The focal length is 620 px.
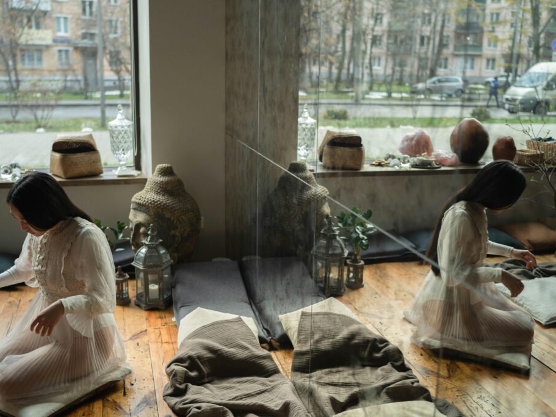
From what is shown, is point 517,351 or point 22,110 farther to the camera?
point 22,110

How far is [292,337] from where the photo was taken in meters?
2.59

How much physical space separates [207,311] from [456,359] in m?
2.09

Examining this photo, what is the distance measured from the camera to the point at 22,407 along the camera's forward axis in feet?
7.80

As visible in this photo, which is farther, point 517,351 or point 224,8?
point 224,8

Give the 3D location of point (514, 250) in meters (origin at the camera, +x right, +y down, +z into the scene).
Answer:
(0.37, 0.07, 0.97)

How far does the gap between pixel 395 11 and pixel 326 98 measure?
545 millimetres

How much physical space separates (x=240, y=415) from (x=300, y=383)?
265 mm

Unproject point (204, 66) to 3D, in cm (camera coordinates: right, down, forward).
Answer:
(-48, -92, 398)

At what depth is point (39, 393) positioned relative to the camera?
7.97ft

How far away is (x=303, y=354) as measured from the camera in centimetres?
237

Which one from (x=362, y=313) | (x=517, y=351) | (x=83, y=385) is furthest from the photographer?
(x=83, y=385)

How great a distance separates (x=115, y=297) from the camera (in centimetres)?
255

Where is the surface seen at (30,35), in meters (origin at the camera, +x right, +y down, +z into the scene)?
(-1.70, -1.19, 4.19)

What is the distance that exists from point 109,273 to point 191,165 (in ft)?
5.40

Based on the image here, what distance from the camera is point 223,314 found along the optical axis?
3138 millimetres

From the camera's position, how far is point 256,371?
265 centimetres

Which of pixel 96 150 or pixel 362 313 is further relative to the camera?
pixel 96 150

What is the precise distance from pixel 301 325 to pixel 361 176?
95cm

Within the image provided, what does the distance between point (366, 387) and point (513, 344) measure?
771 millimetres

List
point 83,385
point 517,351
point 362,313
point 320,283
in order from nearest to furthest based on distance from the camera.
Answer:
point 517,351 < point 362,313 < point 320,283 < point 83,385

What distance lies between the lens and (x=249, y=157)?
328 cm

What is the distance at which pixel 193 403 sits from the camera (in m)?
2.40
